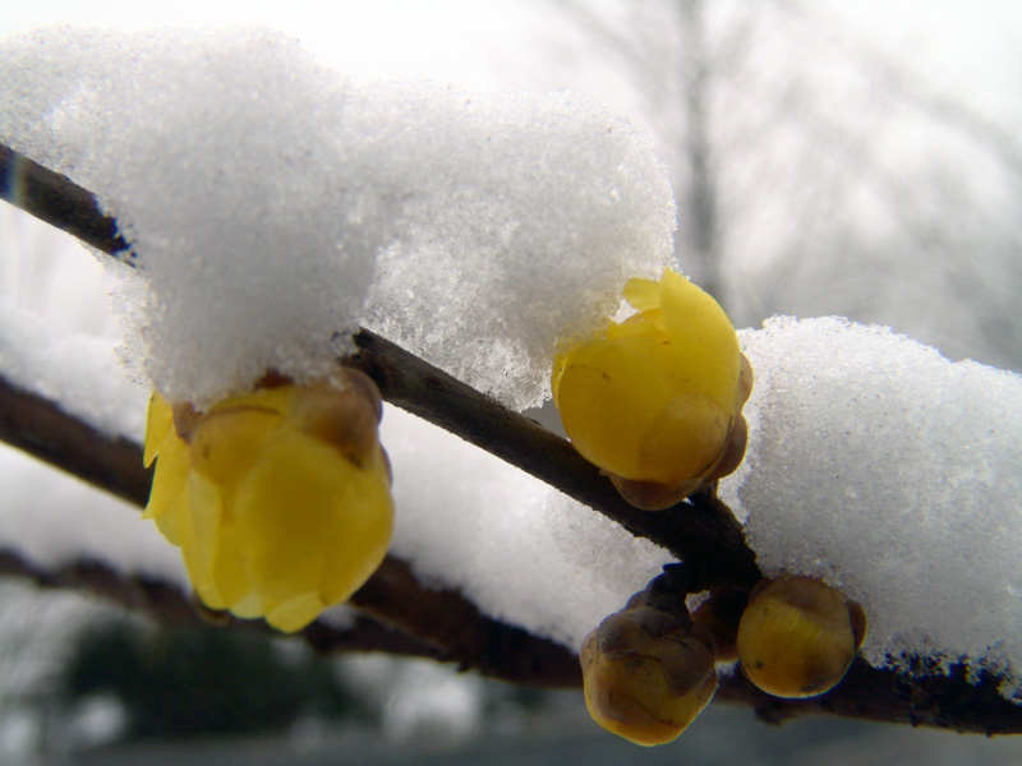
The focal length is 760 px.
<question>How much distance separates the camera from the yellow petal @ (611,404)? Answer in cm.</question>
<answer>5.3 centimetres.</answer>
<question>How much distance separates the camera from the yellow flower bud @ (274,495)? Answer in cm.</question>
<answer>4.6 centimetres.</answer>
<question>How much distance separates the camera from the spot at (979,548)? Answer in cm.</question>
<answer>6.6 centimetres.</answer>
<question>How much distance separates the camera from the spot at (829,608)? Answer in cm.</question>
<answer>6.1 centimetres.</answer>
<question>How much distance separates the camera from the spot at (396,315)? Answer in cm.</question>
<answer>6.3 centimetres.</answer>
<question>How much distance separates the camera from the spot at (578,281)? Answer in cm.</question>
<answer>5.9 centimetres.</answer>
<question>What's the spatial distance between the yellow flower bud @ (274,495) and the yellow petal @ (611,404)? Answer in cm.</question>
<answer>2.3 centimetres.</answer>
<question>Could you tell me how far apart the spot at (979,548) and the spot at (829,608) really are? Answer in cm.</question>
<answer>1.6 centimetres.</answer>
